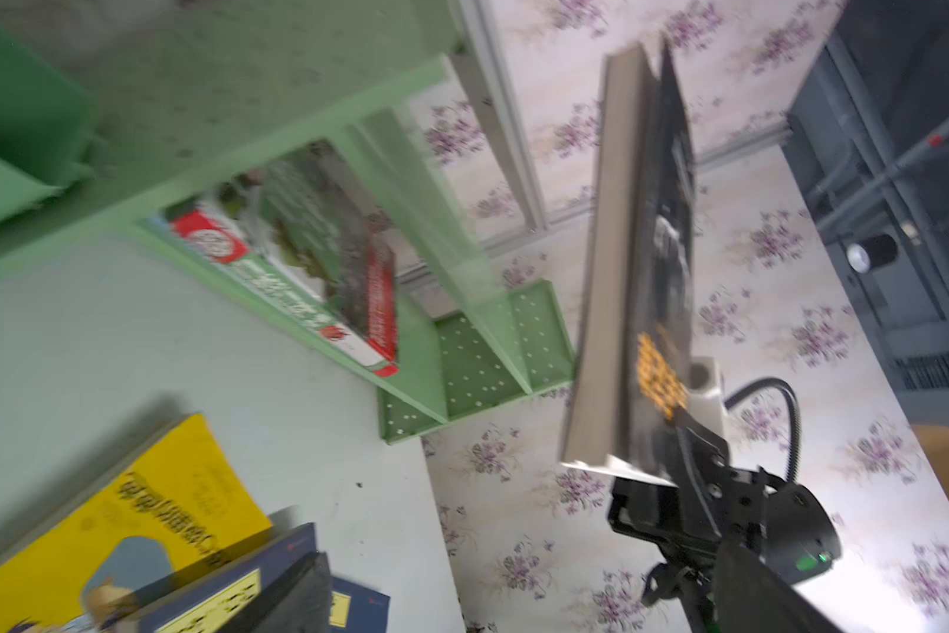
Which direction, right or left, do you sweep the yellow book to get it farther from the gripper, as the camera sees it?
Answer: left
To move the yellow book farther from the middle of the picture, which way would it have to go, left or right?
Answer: left
